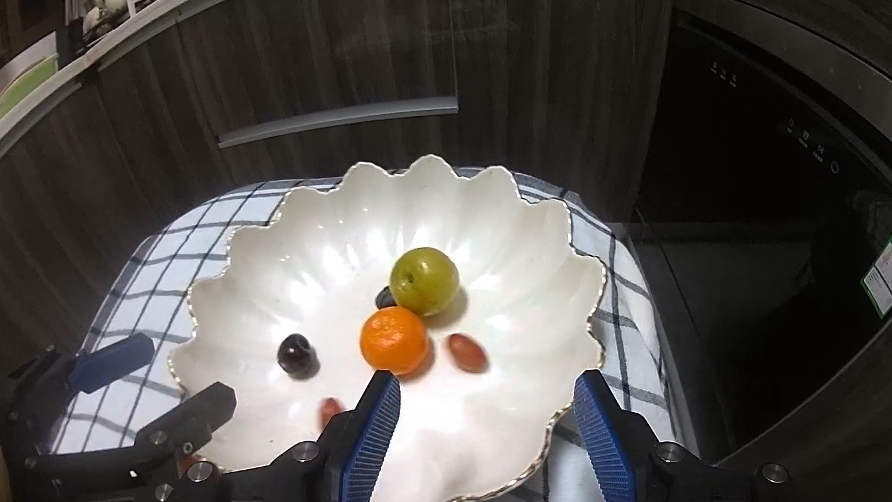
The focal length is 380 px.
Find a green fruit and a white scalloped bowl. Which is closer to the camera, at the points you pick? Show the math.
Green fruit: at (424, 279), depth ≈ 24.5 cm
White scalloped bowl: at (472, 436), depth ≈ 20.7 cm
Comparison: 20.7 < 24.5
Closer to the camera: white scalloped bowl
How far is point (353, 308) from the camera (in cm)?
28.6
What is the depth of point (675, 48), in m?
0.533
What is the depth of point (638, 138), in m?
0.755
